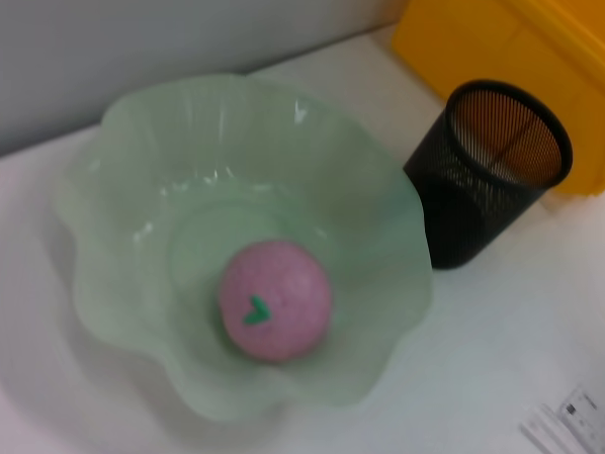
- If you stretched a string from the surface at (1, 284) straight to the surface at (9, 13), how long would it be in meters?
- 0.15 m
- I'd like to know how much farther the surface at (59, 151) is than the surface at (108, 367) from where the camera is. (in meters)
- 0.06 m
- Say which is nearer to the lens: the surface at (382, 17) or the surface at (1, 284).
- the surface at (1, 284)
- Is the camera closer to the surface at (256, 404) than to the surface at (316, 123)?
- yes
- Give me the range from the camera to the surface at (9, 13). (in meters)
- 0.32 m
